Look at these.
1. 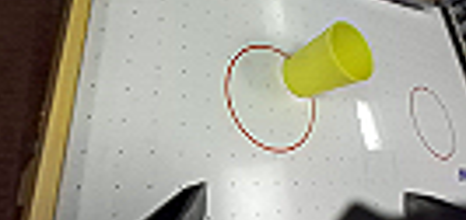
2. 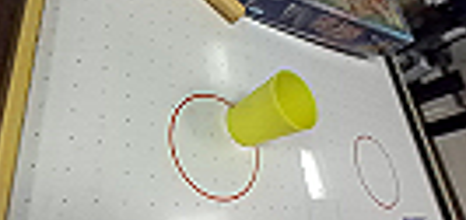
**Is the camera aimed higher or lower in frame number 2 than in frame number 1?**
higher

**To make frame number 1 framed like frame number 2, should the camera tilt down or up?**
up

